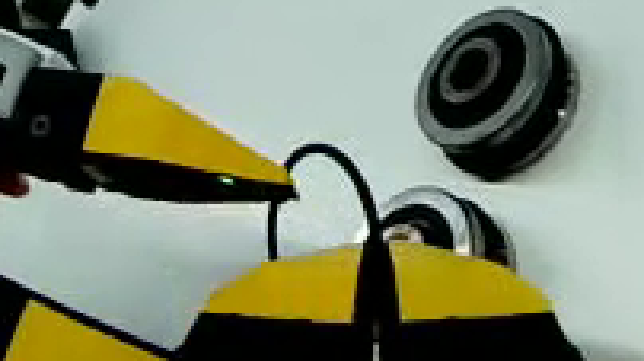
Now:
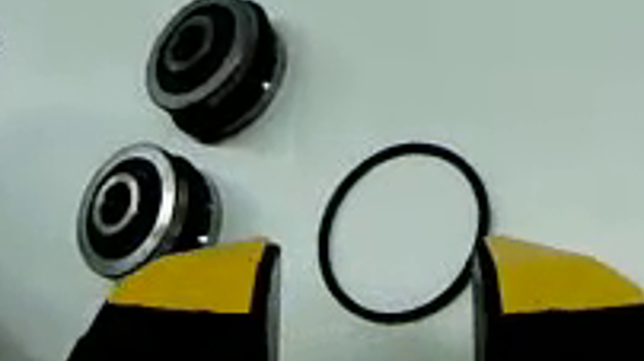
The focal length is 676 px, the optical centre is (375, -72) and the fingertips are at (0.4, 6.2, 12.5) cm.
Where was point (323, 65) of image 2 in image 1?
[622, 85]
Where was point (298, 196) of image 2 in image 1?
[605, 234]
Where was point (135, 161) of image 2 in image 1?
[413, 208]
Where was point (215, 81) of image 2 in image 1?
[507, 111]
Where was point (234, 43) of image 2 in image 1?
[525, 67]
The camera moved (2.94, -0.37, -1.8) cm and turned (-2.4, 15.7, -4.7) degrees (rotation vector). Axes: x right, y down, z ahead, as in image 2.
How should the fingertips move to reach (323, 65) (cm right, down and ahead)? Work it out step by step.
Match in image 1: (622, 85)
Lens distortion: too large to triangulate
Depth ≈ 19.2 cm
Right of the camera = (x − centre x) × depth ÷ focal length = (323 − 375) × 19.2 ÷ 676 = -1.5 cm
Down from the camera = (y − centre y) × depth ÷ focal length = (65 − (-72)) × 19.2 ÷ 676 = 3.9 cm
Offset = (right, down, depth) − fingertips = (-1.5, 3.9, 19.2) − (0.4, 6.2, 12.5) = (-1.9, -2.3, 6.7) cm
Is that point where the fingertips would close? no
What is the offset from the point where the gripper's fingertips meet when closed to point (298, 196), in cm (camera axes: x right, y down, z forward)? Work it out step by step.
Match in image 1: (605, 234)
Lens distortion: too large to triangulate
Depth ≈ 16.6 cm
Right of the camera ≈ -2.0 cm
Down from the camera ≈ 7.0 cm
Offset = (right, down, depth) − fingertips = (-2.0, 7.0, 16.6) − (0.4, 6.2, 12.5) = (-2.4, 0.8, 4.1) cm
Is that point where the fingertips would close? no
